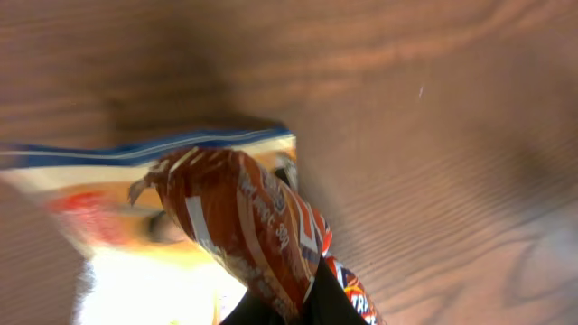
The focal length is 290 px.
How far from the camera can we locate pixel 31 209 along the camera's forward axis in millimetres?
159

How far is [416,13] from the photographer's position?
215mm

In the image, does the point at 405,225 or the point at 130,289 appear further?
the point at 405,225

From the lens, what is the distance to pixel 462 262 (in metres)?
0.229

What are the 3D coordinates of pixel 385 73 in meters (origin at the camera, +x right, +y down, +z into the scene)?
(0.067, -0.064, 0.209)

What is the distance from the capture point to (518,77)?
238 mm

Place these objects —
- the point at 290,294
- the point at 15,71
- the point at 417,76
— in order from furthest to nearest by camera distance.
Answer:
1. the point at 417,76
2. the point at 15,71
3. the point at 290,294

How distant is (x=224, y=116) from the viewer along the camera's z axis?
0.604ft

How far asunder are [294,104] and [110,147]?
0.373 ft

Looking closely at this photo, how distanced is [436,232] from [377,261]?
5.3 cm

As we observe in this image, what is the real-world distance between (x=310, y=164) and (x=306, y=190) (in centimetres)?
1.8

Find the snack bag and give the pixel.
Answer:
[244,225]

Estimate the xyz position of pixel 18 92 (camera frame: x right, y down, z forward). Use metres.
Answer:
(-0.148, -0.038, 0.157)

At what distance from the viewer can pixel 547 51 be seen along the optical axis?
0.803 feet

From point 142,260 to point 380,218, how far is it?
0.513ft

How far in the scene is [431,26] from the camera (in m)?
0.218

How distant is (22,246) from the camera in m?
0.158

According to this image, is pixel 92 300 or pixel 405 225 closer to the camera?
pixel 92 300
